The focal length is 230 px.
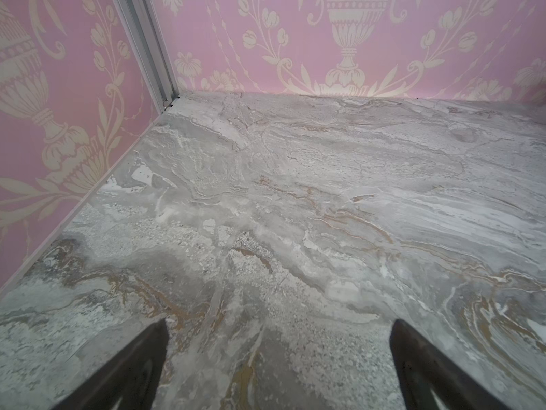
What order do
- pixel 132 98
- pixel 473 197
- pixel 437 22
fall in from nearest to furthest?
pixel 473 197 < pixel 437 22 < pixel 132 98

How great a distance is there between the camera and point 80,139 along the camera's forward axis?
30.0cm

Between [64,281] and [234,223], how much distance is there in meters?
0.135

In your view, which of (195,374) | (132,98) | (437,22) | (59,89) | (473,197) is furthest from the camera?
(132,98)

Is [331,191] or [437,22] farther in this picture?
[437,22]

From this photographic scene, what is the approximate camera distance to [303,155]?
27.1 centimetres

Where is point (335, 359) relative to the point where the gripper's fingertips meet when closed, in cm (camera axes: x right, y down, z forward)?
(3.7, 3.9, 4.6)

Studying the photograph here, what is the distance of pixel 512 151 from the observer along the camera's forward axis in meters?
0.259

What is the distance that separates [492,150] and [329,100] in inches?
8.40

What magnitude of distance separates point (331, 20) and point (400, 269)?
338 millimetres

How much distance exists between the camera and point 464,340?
143mm

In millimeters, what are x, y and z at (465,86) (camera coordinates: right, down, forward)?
(310, -178, 359)

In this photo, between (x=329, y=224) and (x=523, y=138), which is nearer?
(x=329, y=224)

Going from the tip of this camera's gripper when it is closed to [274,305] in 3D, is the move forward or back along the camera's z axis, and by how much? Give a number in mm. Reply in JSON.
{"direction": "forward", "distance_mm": 68}

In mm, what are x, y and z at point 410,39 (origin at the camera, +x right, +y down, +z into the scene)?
(203, -228, 330)

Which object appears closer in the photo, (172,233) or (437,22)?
(172,233)

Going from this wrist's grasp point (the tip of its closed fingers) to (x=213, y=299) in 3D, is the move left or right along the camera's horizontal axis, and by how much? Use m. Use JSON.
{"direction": "left", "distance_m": 0.045}

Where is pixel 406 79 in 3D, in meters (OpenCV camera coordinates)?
(0.218, -0.192, 0.367)

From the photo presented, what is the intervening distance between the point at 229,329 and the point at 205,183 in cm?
14.2

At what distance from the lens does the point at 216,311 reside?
162 mm

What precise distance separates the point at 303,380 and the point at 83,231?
0.712 ft

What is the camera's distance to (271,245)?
195 millimetres

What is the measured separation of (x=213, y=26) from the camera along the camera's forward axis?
36.3cm

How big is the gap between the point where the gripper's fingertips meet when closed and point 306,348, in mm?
64

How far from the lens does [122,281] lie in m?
0.180

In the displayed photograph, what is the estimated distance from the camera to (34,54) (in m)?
0.242

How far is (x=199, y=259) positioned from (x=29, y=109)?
24.0 centimetres
